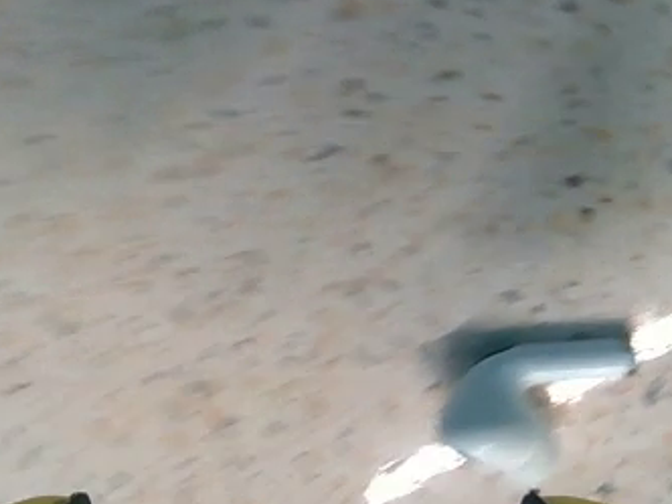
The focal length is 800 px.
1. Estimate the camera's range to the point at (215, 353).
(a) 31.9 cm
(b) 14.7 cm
b
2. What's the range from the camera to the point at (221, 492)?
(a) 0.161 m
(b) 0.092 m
a
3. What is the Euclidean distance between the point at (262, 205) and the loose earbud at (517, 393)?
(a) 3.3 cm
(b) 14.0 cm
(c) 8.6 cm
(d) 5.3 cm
d
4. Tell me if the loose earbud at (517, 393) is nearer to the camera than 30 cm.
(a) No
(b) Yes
b
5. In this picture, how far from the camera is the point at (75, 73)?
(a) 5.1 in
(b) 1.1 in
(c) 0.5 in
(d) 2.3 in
a
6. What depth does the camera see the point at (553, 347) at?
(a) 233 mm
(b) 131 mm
b
